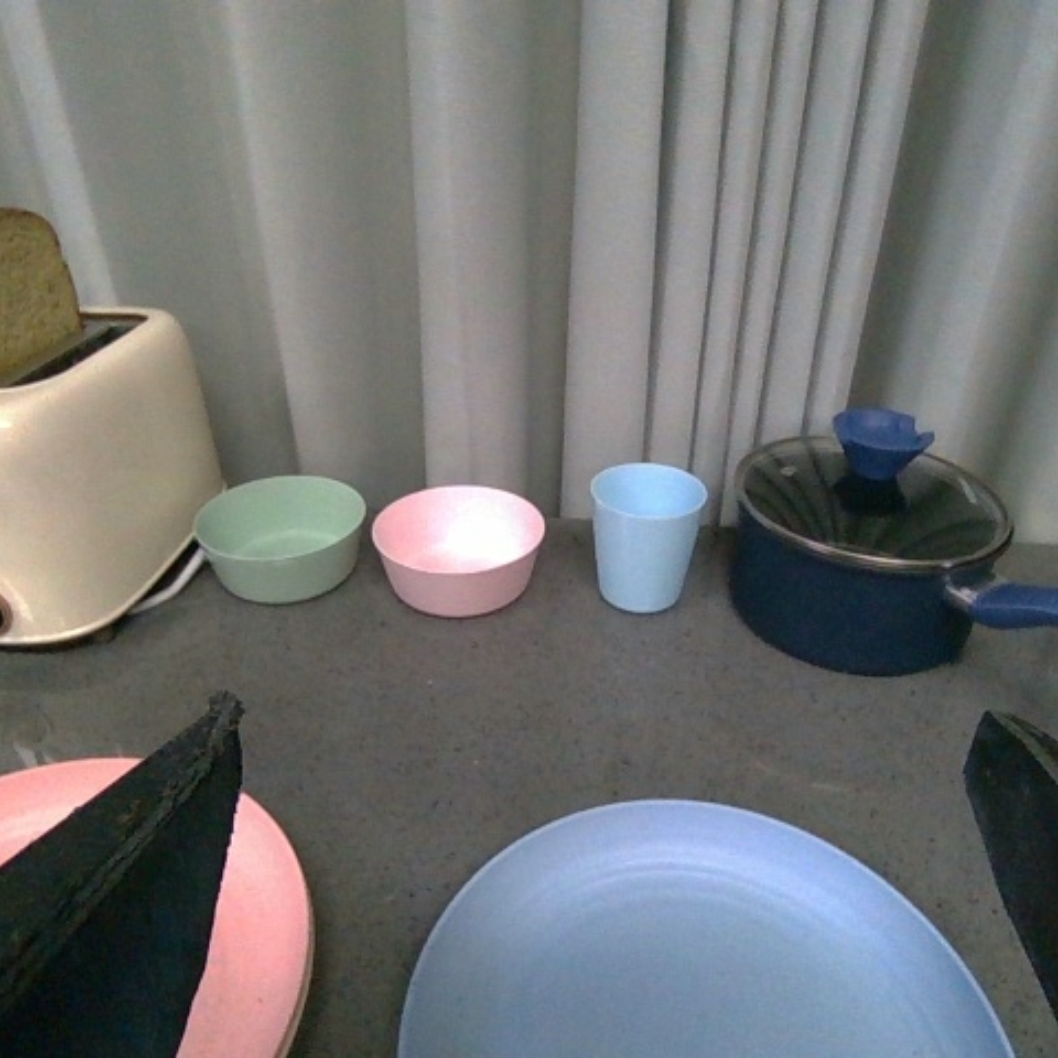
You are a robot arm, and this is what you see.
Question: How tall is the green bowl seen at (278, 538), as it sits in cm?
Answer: 4.1

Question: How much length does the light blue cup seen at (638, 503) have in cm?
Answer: 10.3

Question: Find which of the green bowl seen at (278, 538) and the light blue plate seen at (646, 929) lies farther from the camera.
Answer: green bowl

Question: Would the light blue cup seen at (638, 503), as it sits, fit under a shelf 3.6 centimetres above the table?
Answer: No

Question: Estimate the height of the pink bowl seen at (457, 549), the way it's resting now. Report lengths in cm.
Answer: 4.2

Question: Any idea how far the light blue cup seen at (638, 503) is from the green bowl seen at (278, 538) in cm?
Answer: 26.8

